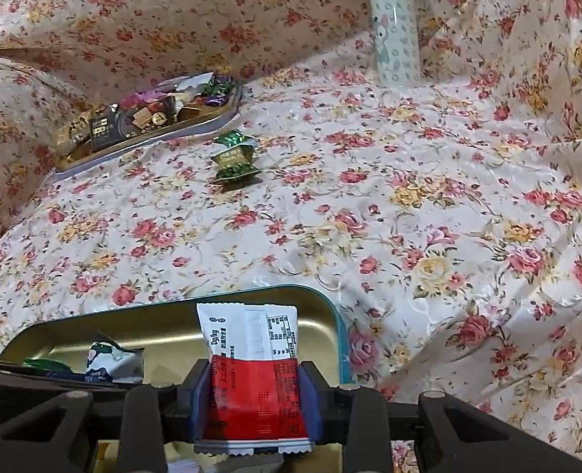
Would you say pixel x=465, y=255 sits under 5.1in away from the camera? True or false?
false
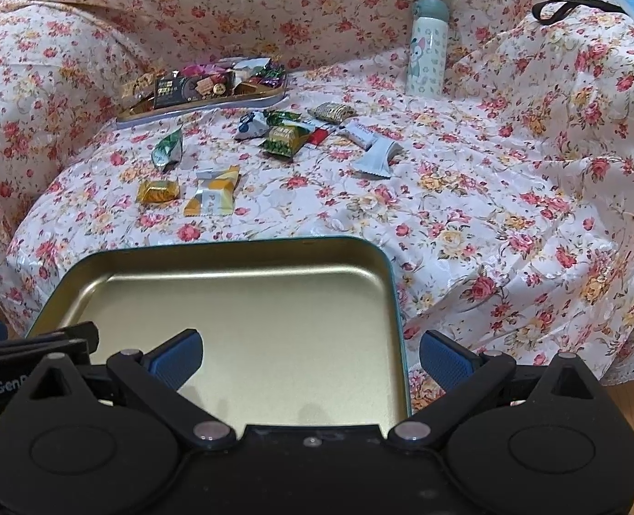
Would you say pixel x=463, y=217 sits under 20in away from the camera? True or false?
true
